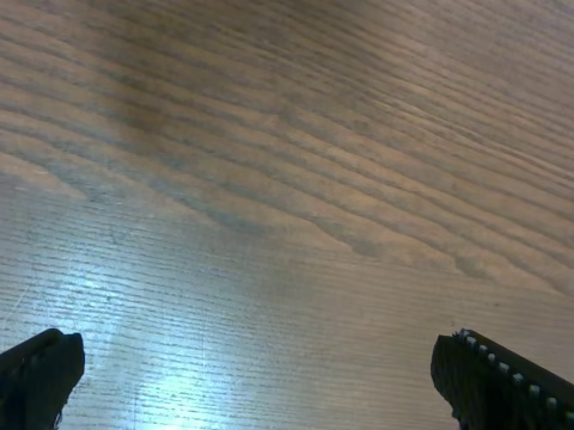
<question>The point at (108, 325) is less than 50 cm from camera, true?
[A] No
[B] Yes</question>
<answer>B</answer>
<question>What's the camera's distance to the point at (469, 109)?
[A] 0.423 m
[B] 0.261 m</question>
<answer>B</answer>
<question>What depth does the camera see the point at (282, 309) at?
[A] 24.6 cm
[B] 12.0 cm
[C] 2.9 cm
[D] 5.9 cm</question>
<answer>A</answer>
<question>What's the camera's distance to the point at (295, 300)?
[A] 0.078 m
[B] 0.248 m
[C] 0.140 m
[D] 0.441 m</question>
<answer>B</answer>
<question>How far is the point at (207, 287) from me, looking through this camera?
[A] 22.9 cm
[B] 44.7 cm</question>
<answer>A</answer>
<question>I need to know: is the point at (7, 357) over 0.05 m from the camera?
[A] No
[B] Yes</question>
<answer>B</answer>
